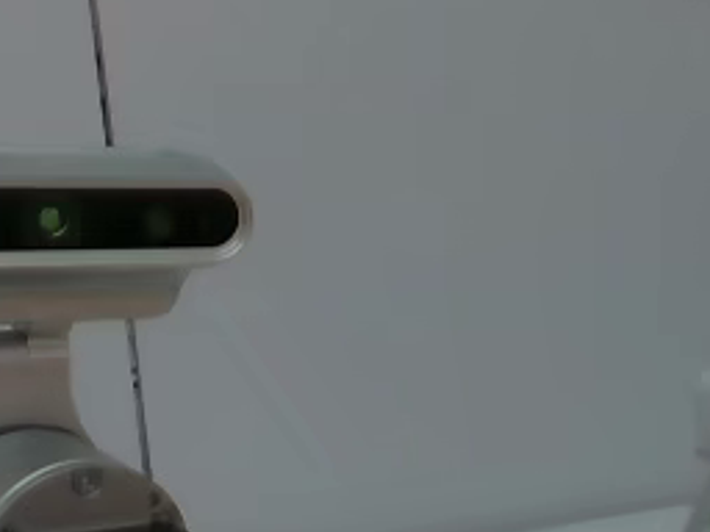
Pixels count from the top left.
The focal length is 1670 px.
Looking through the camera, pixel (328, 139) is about 887 mm away.
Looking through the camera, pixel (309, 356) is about 901 mm away.
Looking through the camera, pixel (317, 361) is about 902 mm away.
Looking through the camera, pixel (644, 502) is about 951 mm away.
